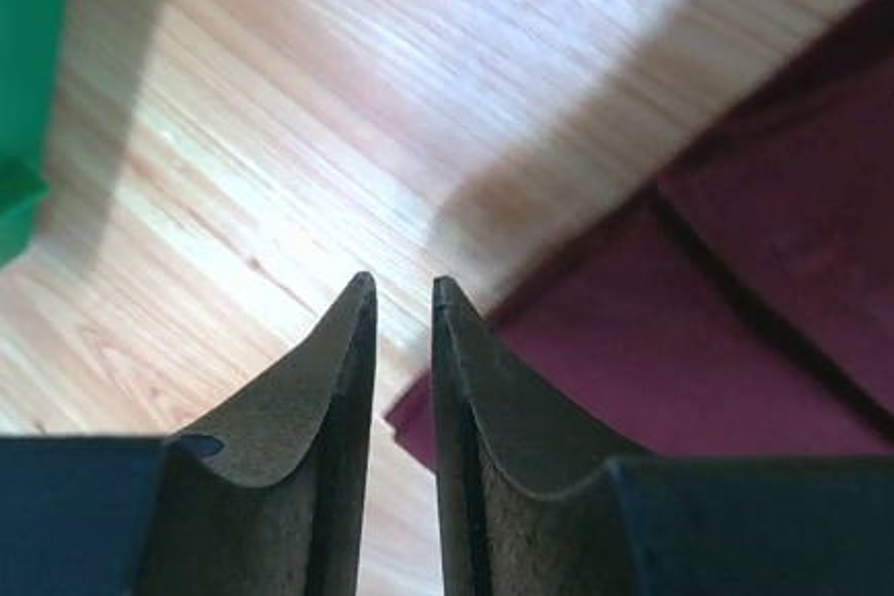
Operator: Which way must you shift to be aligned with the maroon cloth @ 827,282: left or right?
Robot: Right.
